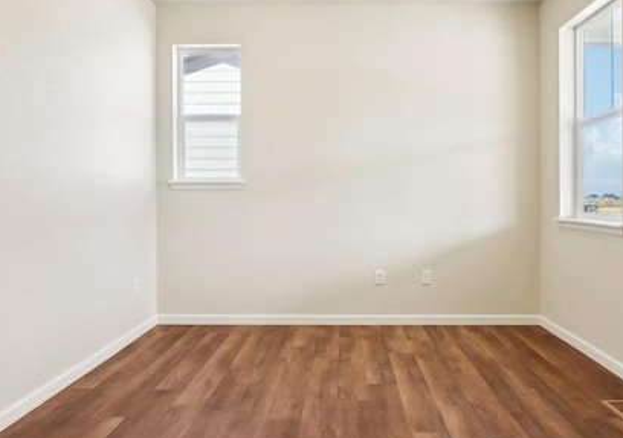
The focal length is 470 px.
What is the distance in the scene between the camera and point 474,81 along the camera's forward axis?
3964 millimetres

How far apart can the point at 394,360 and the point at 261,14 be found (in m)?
3.00

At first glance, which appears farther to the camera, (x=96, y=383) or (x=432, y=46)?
(x=432, y=46)

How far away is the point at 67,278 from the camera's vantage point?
283 centimetres

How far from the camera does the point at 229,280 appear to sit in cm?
413

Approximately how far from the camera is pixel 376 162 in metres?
4.03

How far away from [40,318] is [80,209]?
682mm

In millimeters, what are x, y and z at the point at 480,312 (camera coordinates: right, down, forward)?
(1456, 799, 4002)

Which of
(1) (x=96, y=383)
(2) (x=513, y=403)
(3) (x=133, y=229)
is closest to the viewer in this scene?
(2) (x=513, y=403)

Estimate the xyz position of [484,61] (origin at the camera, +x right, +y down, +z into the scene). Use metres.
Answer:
(1.48, -1.34, 3.95)

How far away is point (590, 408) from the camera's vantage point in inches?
90.8

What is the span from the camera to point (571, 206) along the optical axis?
3617 millimetres

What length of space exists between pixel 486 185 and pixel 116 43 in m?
3.06

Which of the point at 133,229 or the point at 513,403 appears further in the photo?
the point at 133,229

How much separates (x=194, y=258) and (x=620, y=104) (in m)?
3.41

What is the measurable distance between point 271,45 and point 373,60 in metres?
0.88

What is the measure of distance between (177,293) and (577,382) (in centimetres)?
309

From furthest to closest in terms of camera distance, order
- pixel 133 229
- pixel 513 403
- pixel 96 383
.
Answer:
pixel 133 229 > pixel 96 383 > pixel 513 403

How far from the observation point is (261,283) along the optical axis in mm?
4113

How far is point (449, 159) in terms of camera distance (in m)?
3.99

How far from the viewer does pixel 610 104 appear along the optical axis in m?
3.10

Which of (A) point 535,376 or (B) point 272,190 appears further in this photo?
(B) point 272,190

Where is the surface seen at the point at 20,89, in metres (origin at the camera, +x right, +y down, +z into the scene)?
(-1.41, -0.63, 2.40)
